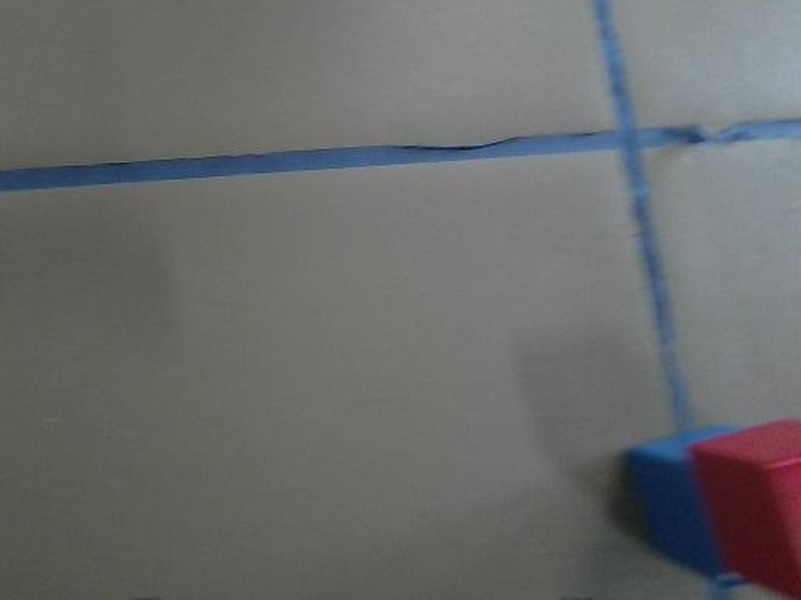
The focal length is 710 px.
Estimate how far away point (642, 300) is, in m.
0.335
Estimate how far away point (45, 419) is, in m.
0.302
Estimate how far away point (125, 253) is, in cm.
31.4
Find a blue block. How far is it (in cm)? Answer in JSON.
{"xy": [659, 465], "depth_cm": 32.0}
